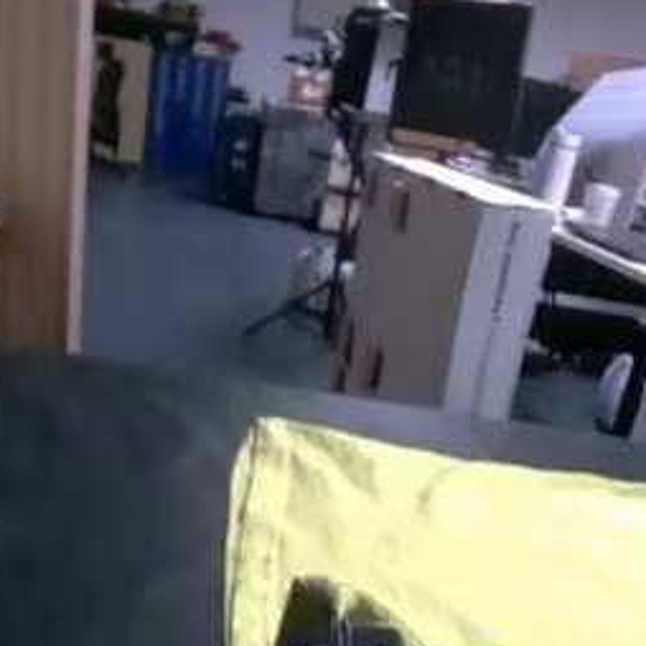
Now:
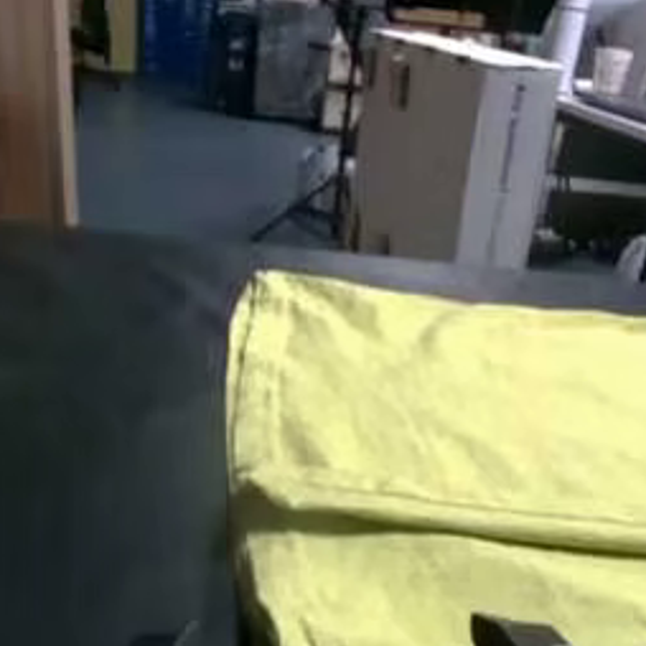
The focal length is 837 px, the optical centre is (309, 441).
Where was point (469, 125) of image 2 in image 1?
[464, 256]
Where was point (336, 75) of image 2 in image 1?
[336, 180]
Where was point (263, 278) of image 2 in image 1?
[265, 425]
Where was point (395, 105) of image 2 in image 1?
[394, 228]
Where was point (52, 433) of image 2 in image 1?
[51, 597]
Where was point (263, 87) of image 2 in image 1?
[264, 186]
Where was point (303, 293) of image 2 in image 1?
[304, 444]
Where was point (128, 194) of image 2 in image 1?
[126, 282]
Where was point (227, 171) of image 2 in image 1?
[224, 265]
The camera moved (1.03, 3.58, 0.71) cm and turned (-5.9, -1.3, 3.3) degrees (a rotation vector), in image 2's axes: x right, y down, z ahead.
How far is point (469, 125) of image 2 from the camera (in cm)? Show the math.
Match in image 1: (464, 256)
Lens distortion: small
Corrected for the turn = (464, 256) rotated by (5.9, 1.3, -3.3) degrees = (475, 153)
Disparity in y = 153 - 125 = 28 px
Pixels from centre = 153 - 441 = -288 px
Depth = (focal length · move down - pixels from centre · move ahead) / disparity = (837 · 3.58 - (-288) · 0.71) / 28 = (2996.46 - (-204.48)) / 28 = 3200.94 / 28 = 114.3 cm
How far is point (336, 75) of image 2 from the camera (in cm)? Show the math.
Match in image 1: (336, 180)
Lens distortion: small
Corrected for the turn = (336, 180) rotated by (5.9, 1.3, -3.3) degrees = (338, 80)
Disparity in y = 80 - 75 = 5 px, too small to triangulate
Depth ≈ 549.1 cm
